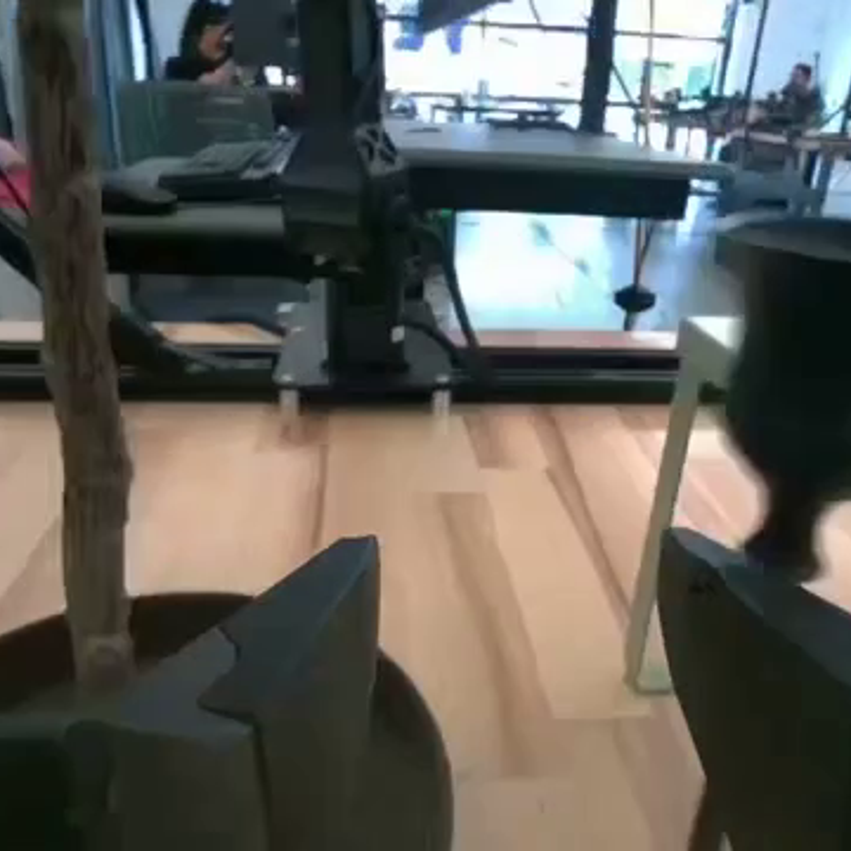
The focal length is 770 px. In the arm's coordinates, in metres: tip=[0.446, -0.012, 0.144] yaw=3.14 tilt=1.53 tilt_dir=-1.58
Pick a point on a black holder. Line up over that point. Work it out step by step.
Black holder: at (830, 355)
Spot straight below the gripper: below the picture
Offset right in the picture ≈ 0.031 m
Offset up in the picture ≈ -0.007 m (as if seen from straight overhead; perspective puts the point's pixel above the landing spot)
Picture right, in the arm's axes = (cos(yaw), sin(yaw)) = (cos(3.14), sin(3.14)) = (-1.000, 0.002)
Picture up, in the arm's axes = (-sin(yaw), cos(yaw)) = (-0.002, -1.000)
Move = offset right · picture right + offset up · picture up = 0.031 · (-1.000, 0.002) + (-0.007) · (-0.002, -1.000) = (-0.031, 0.007) m
Target = tip + move = (0.446, -0.012) + (-0.031, 0.007) = (0.415, -0.005) m
Length of the move = √((-0.031)² + 0.007²) = 0.032 m
Already lined up (within 0.02 m)? 0.032 ≥ 0.02, so no
